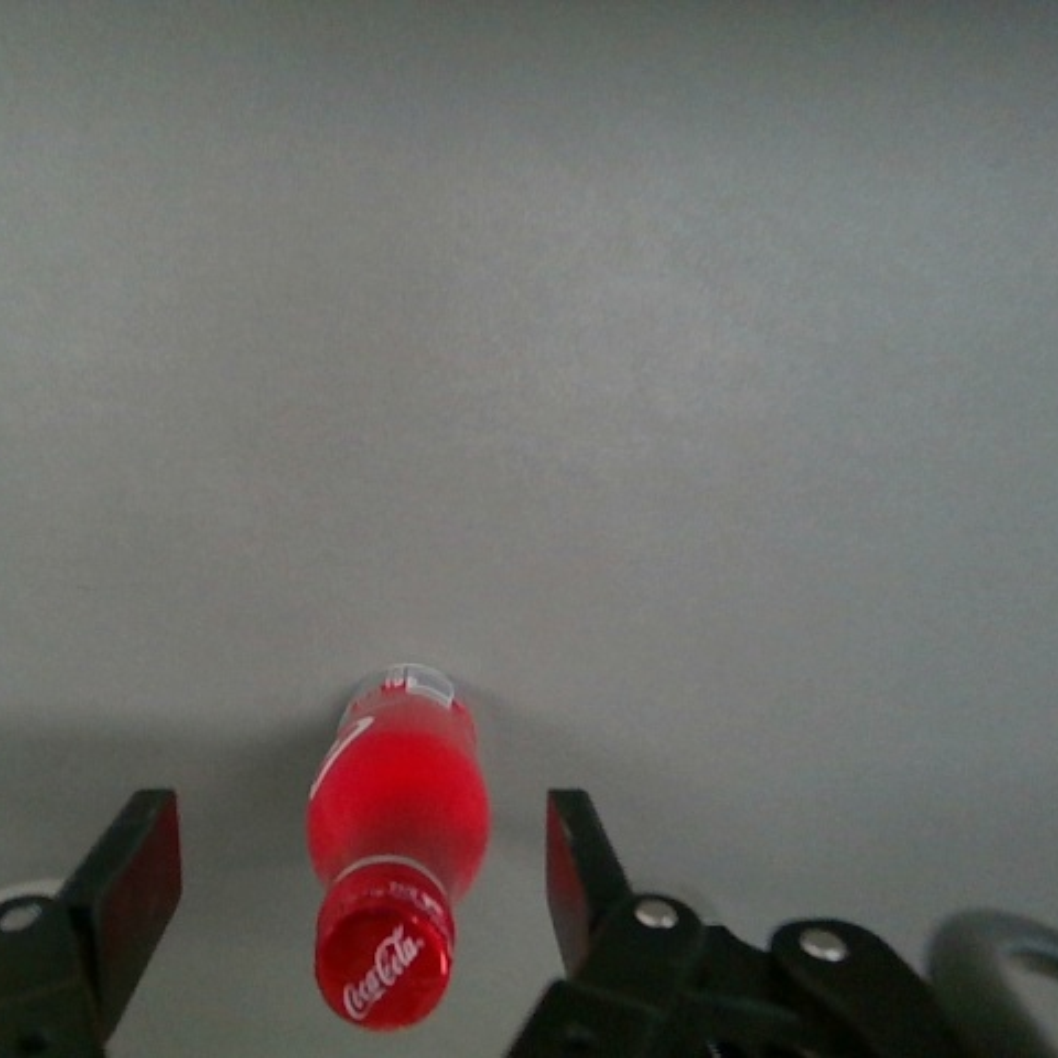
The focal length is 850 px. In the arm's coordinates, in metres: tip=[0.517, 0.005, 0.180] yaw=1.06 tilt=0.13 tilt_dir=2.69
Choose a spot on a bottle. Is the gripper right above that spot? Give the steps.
Bottle: at (402, 851)
Where the gripper would land: (377, 705)
Gap right in the picture ≈ 0.008 m
Gap up in the picture ≈ -0.018 m
Picture right, in the arm's axes = (cos(yaw), sin(yaw)) = (cos(1.06), sin(1.06)) = (0.489, 0.872)
Picture up, in the arm's axes = (-sin(yaw), cos(yaw)) = (-0.872, 0.489)
Move = gap right * picture right + gap up * picture up = 0.008 * (0.489, 0.872) + (-0.018) * (-0.872, 0.489) = (0.020, -0.002) m
Goal = tip + move = (0.517, 0.005) + (0.020, -0.002) = (0.537, 0.003) m
Distance to move = sqrt(0.020^2 + (-0.002)^2) = 0.02010 m
Lined up (within 0.02 m)? 0.02010 >= 0.02, so no
